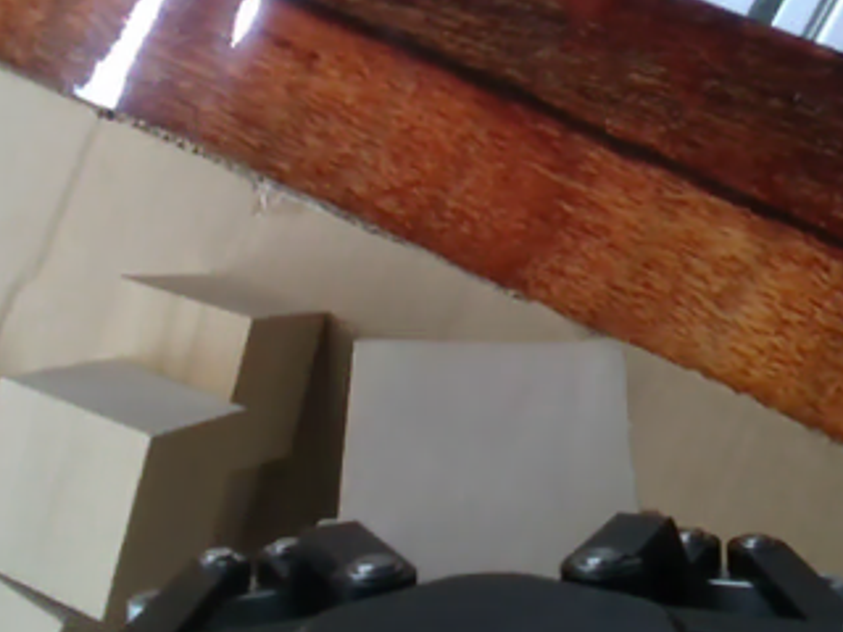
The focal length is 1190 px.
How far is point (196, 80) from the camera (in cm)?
50.9
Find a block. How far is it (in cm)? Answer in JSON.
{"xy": [111, 448], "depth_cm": 37.0}
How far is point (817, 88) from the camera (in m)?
0.434
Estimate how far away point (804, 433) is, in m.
0.426
